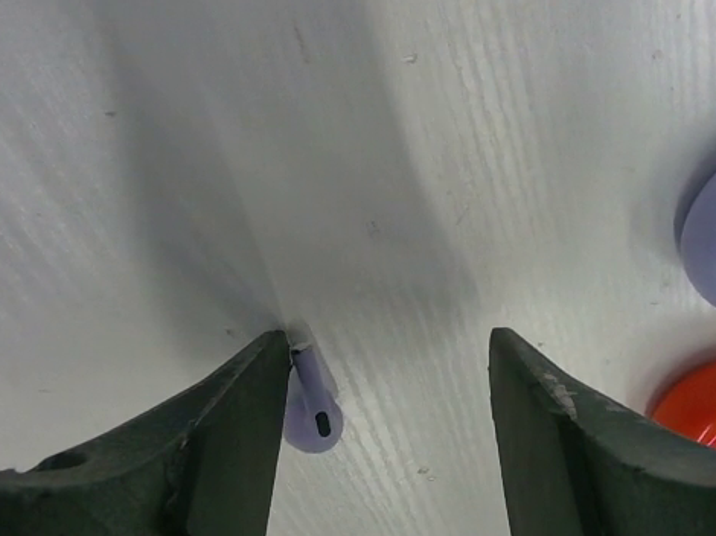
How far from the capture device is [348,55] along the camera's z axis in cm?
11.3

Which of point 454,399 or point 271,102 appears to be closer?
point 271,102

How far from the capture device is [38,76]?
0.356ft

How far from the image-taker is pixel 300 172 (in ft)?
0.411

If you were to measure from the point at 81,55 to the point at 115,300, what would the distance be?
0.054 metres

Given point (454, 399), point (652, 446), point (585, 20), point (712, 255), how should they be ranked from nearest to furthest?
point (652, 446) → point (585, 20) → point (712, 255) → point (454, 399)

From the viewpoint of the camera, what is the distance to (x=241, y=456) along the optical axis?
10.4 centimetres

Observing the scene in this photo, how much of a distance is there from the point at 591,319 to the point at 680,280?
1.03 inches

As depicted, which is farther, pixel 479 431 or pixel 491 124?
pixel 479 431

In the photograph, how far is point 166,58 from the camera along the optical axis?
0.359 feet

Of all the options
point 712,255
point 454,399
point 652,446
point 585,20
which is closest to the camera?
point 652,446

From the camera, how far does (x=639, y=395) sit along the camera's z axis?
0.181 meters

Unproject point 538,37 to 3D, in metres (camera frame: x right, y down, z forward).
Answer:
(0.036, -0.046, 0.115)

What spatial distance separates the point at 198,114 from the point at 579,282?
0.101 meters

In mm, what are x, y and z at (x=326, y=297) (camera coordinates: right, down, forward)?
(-7, 7, 144)

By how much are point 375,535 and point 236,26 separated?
167 mm

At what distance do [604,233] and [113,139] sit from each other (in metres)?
0.113

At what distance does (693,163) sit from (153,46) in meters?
0.121

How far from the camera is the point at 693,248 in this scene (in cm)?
13.9

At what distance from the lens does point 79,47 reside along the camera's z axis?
0.107 m

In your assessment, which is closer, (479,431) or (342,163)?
(342,163)

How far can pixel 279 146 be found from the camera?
12.2cm

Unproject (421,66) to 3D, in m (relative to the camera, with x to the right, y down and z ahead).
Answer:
(0.013, -0.040, 0.116)
